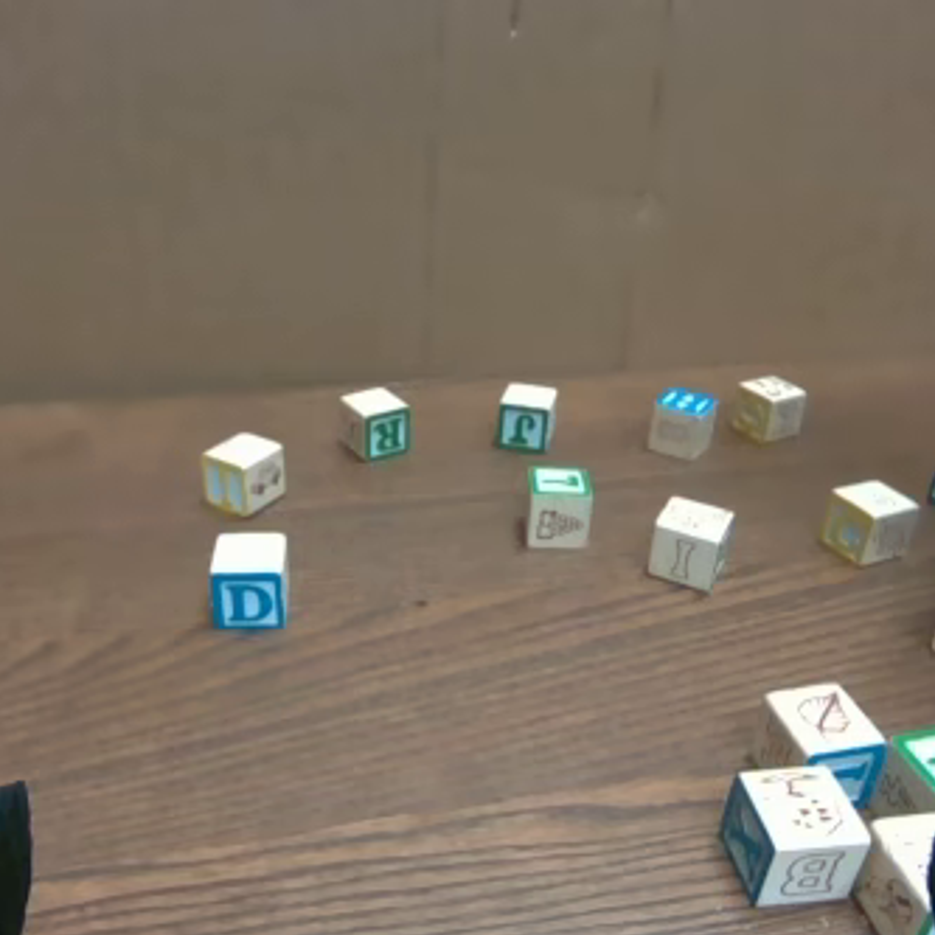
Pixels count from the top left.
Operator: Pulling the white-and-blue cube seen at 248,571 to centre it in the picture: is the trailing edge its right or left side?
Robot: Left.
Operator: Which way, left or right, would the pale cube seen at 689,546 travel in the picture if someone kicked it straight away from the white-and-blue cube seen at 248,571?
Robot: Right.
